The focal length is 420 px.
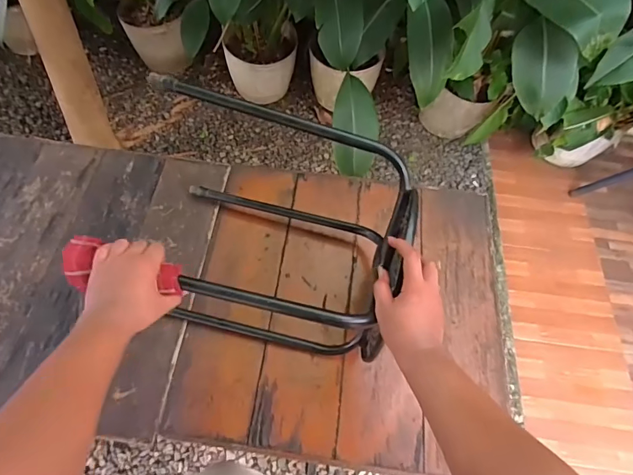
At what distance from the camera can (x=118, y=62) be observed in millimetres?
2141

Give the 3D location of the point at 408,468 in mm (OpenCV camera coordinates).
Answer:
(148, 372, 681)

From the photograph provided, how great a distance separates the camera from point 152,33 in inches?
77.99

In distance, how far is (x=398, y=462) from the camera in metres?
0.683

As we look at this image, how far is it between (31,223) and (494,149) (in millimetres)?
1920

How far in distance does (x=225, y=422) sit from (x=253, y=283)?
25.5 centimetres

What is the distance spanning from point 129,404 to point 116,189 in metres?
0.462

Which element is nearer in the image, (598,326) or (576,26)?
(576,26)

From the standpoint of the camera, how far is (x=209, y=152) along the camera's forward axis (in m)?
1.849

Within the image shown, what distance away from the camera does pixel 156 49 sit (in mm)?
2029

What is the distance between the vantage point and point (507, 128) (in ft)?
6.537

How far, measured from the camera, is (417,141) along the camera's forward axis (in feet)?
6.664

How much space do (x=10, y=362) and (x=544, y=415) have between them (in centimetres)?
153.0

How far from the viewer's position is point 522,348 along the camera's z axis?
155.6 centimetres

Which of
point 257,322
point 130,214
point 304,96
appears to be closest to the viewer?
point 257,322

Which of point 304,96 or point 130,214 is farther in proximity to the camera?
point 304,96

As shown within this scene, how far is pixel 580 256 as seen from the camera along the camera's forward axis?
175.2 centimetres

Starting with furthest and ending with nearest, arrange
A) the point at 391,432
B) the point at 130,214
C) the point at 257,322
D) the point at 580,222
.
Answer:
the point at 580,222
the point at 130,214
the point at 257,322
the point at 391,432

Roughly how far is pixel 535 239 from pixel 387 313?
4.850 ft

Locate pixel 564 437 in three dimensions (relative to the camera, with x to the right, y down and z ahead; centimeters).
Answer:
(81.2, 65.5, 140.8)

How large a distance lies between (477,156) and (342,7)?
1100mm

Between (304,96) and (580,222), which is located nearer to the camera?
(580,222)

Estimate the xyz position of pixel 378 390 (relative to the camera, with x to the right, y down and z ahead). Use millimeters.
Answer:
(107, 266, 734)
